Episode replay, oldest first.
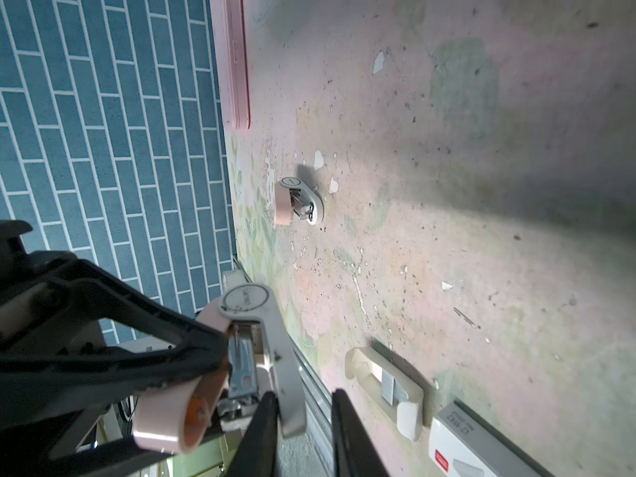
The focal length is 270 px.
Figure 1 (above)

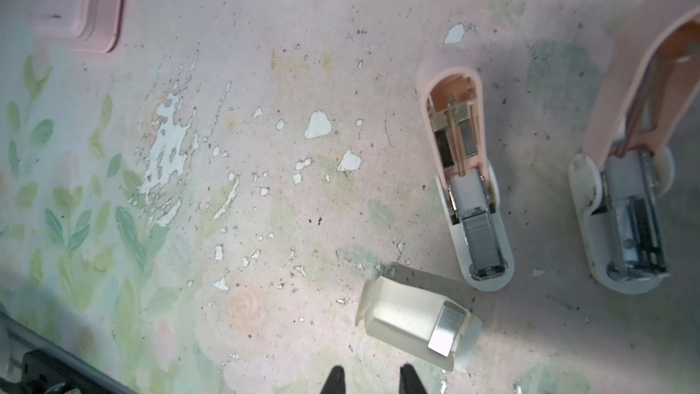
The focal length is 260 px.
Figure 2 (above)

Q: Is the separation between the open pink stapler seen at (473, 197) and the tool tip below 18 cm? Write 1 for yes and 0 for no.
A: 1
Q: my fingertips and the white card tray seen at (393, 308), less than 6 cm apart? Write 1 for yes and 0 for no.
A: 0
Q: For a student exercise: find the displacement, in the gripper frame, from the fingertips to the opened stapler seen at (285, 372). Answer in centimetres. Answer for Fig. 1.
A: left: 0.4 / up: 1.5 / forward: 0.0
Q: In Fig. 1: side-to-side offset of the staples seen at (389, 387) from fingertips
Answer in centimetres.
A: right: 7.0
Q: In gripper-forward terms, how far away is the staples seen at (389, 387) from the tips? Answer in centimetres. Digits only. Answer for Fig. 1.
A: 7.7
